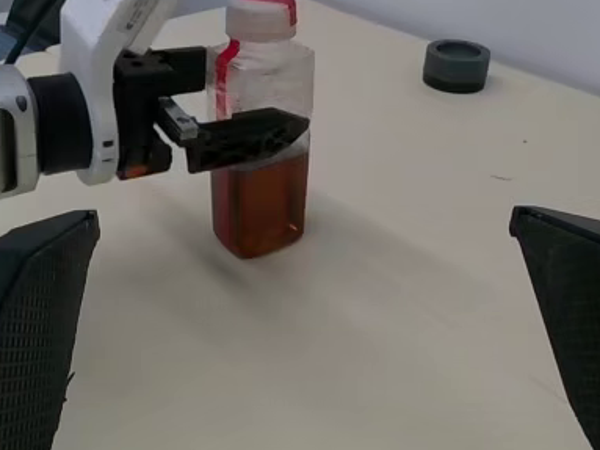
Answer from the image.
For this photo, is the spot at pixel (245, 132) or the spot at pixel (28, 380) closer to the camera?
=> the spot at pixel (28, 380)
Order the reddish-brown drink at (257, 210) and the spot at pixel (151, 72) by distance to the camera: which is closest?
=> the spot at pixel (151, 72)
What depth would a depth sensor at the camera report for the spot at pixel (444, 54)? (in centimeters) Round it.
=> approx. 62 cm
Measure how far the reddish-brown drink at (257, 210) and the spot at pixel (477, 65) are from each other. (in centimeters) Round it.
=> approx. 33 cm
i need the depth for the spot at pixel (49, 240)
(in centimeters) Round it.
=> approx. 8 cm
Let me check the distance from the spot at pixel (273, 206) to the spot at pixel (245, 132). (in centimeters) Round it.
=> approx. 8 cm
